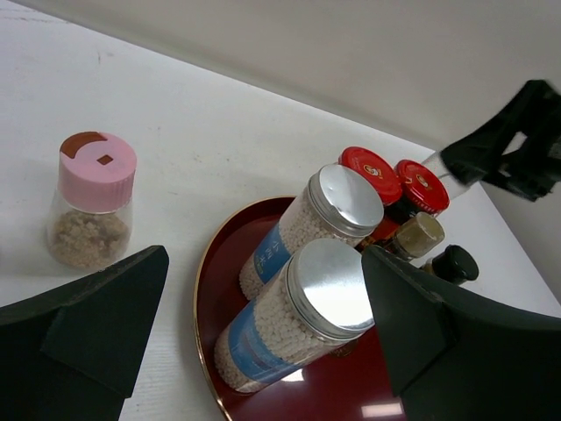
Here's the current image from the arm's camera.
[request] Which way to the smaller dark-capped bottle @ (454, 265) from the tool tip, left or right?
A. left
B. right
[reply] B
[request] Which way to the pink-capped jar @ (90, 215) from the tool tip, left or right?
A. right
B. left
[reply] B
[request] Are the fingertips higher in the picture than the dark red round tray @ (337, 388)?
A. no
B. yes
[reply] B
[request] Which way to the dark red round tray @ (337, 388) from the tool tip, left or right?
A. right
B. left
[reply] A
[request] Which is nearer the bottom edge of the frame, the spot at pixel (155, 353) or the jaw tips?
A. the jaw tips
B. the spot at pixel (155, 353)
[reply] B
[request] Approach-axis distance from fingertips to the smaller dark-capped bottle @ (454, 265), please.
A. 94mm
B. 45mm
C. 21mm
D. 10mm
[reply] A
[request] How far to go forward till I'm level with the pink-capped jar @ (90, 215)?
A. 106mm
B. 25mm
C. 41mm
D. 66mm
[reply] D
